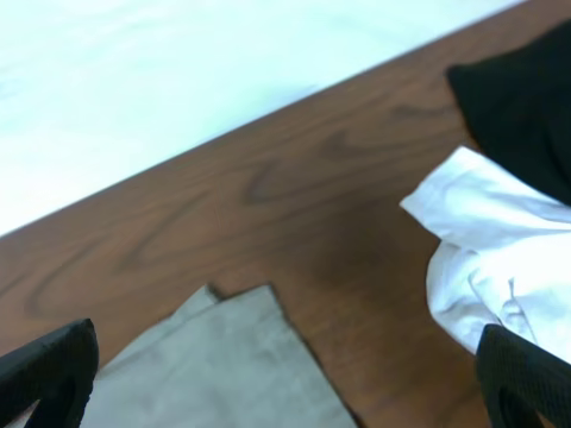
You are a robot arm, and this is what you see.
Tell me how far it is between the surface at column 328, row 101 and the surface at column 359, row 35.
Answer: 7.1 cm
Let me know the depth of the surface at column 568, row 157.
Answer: 28.8 cm
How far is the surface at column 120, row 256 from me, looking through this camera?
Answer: 38.0 cm
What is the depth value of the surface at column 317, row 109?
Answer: 40.7 cm
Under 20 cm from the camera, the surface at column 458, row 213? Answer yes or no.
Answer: No
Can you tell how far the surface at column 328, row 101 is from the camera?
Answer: 40.8 cm
